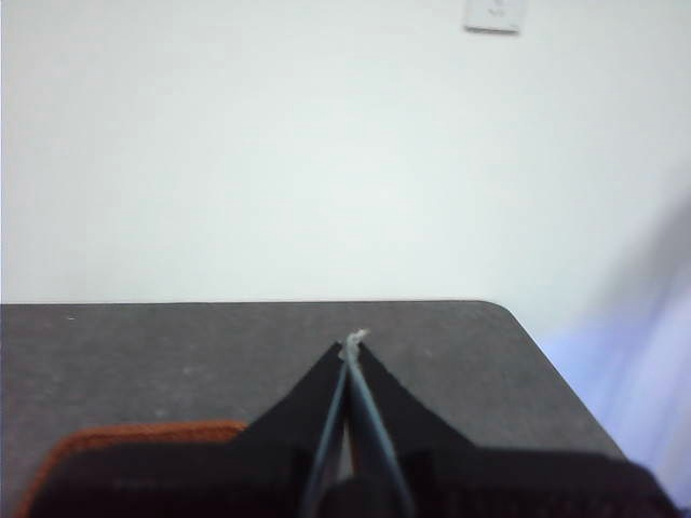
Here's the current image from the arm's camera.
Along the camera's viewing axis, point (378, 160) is 764 mm out.
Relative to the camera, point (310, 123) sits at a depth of 730 mm.
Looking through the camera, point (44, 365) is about 654 mm away.
